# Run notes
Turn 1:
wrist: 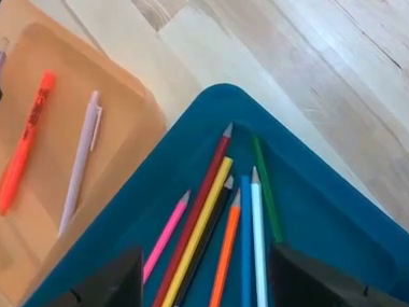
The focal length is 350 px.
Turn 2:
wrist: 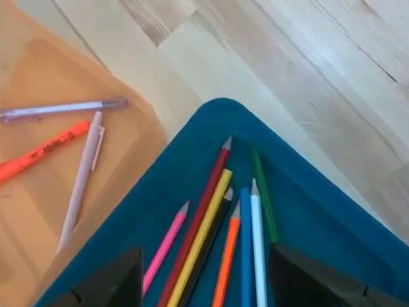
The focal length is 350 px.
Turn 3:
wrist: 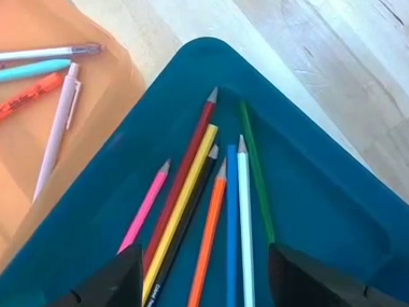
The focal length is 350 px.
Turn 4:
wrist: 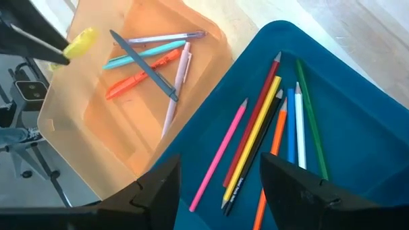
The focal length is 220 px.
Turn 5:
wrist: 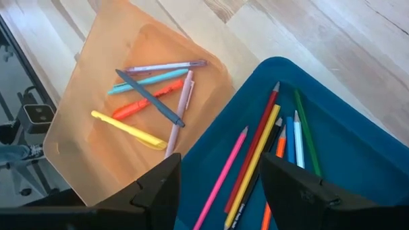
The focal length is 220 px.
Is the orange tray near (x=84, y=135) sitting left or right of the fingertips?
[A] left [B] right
A
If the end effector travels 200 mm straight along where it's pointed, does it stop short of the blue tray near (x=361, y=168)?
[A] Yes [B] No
B
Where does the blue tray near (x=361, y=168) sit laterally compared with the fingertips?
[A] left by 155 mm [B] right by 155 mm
B
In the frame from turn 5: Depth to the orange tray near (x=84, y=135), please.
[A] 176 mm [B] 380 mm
B
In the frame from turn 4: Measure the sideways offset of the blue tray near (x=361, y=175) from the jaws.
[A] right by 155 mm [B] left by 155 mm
A
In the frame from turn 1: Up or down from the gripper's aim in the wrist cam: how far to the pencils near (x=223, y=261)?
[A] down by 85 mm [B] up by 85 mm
A
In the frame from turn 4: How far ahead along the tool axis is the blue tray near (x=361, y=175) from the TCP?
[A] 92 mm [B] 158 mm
A
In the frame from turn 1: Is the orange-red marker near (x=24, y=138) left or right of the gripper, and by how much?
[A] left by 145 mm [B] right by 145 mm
A
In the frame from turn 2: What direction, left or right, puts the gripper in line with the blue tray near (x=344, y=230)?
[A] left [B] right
B
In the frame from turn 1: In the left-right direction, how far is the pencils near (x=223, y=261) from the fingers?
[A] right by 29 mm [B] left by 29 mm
A
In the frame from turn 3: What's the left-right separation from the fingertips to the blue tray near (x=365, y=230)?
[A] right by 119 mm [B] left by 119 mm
A
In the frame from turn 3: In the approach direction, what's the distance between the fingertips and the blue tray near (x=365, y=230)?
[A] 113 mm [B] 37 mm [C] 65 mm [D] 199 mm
A
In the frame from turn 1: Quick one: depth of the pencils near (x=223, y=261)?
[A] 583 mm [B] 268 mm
B
